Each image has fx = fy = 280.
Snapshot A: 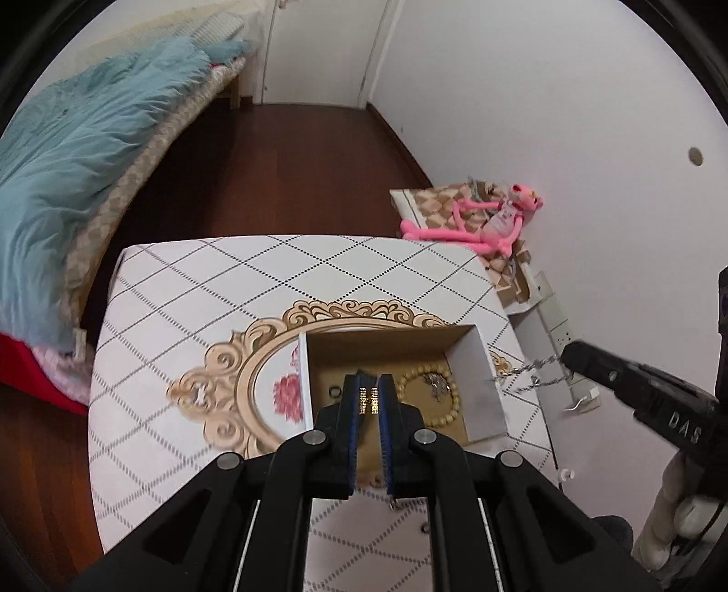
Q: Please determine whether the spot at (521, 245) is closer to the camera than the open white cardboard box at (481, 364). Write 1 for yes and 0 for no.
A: 0
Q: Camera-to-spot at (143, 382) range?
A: 22.2cm
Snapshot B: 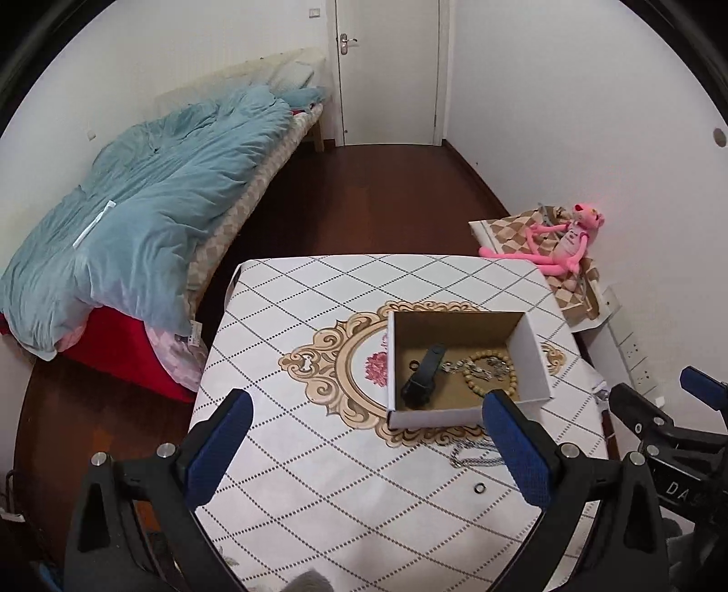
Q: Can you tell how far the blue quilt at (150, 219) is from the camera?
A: 37.6cm
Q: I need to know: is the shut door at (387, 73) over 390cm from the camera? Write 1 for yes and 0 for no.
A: 0
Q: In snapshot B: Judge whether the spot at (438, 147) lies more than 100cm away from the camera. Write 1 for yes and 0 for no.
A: 1
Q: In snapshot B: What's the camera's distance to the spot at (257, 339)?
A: 38.9cm
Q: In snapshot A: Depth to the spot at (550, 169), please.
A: 63.2cm
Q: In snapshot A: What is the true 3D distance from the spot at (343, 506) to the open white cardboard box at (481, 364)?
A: 19.8cm
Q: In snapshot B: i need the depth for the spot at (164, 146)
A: 113.1cm
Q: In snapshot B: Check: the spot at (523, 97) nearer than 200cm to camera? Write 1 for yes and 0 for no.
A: 1
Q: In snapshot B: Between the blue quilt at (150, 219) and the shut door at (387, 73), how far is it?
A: 220.1cm
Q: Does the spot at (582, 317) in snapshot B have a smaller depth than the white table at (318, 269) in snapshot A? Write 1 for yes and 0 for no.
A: 0
